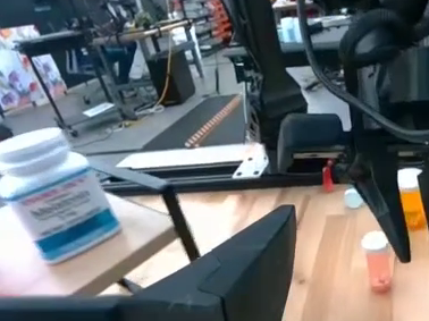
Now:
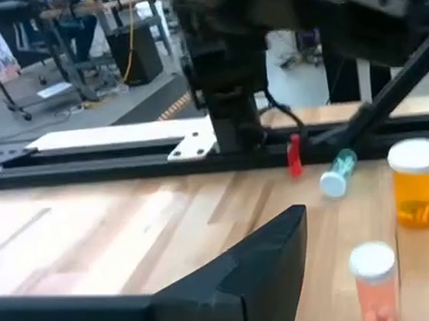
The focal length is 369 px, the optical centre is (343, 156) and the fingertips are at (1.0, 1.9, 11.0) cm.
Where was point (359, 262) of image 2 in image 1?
[367, 243]
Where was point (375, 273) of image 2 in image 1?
[376, 249]
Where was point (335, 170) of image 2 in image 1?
[355, 188]
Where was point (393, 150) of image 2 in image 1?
[399, 173]
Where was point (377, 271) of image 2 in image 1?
[377, 248]
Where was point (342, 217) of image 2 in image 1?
[358, 222]
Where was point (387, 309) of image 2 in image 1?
[385, 274]
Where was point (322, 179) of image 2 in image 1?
[346, 194]
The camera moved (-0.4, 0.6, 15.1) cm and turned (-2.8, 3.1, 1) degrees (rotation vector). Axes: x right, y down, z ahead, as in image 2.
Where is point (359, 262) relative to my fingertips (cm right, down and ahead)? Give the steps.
Same point in image 1: (367, 243)
Lens distortion: small
Without the rotation = (367, 243) rotated by (2.8, -3.1, -1) degrees = (348, 224)
Parallax in y = 224 − 262 = -38 px
Pixels from centre = 224 − 156 = 68 px
Depth = (focal length × move down − pixels from centre × move ahead) / parallax = (369 × 0.6 − 68 × 15.1) / (-38) = (221.4 − 1026.8) / (-38) = -805.4 / (-38) = 21.2 cm
Right of the camera = (x − centre x) × depth / focal length = (359 − 343) × 21.2 / 369 = 0.9 cm
Down from the camera = (y − centre y) × depth / focal length = (262 − 156) × 21.2 / 369 = 6.1 cm
From the fingertips = (right, down, depth) − fingertips = (0.9, 6.1, 21.2) − (1.0, 1.9, 11.0) = (-0.1, 4.2, 10.2) cm
Between the fingers? no
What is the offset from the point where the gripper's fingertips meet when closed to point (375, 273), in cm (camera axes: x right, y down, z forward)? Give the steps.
Same point in image 1: (376, 249)
Lens distortion: small
Without the rotation = (376, 249) rotated by (2.8, -3.1, -1) degrees = (357, 229)
Parallax in y = 229 − 273 = -44 px
Pixels from centre = 229 − 156 = 73 px
Depth = (focal length × move down − pixels from centre × move ahead) / parallax = (369 × 0.6 − 73 × 15.1) / (-44) = (221.4 − 1102.3) / (-44) = -880.9 / (-44) = 20.0 cm
Right of the camera = (x − centre x) × depth / focal length = (375 − 343) × 20.0 / 369 = 1.7 cm
Down from the camera = (y − centre y) × depth / focal length = (273 − 156) × 20.0 / 369 = 6.3 cm
From the fingertips = (right, down, depth) − fingertips = (1.7, 6.3, 20.0) − (1.0, 1.9, 11.0) = (0.7, 4.4, 9.0) cm
Between the fingers? no
